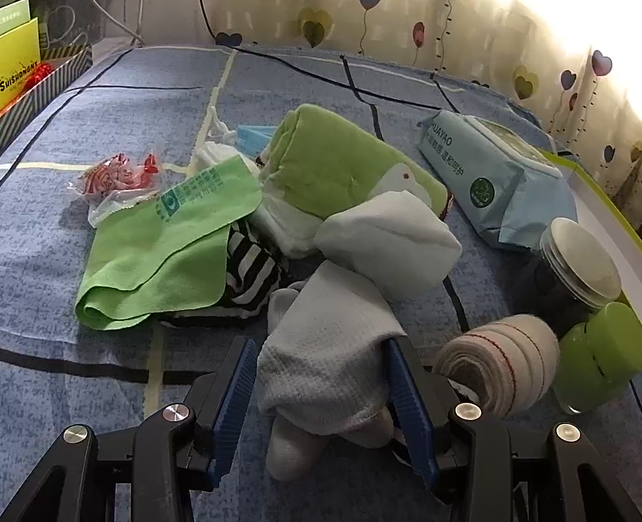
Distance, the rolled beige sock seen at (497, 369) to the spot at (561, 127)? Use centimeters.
82.9 centimeters
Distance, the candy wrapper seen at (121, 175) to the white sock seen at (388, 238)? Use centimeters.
16.2 centimeters
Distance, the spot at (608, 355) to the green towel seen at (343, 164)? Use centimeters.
18.5 centimeters
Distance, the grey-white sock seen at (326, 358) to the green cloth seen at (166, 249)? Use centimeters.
9.9 centimeters
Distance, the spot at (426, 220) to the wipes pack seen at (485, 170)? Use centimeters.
13.0 centimeters
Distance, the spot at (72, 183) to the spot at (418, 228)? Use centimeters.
21.6 centimeters
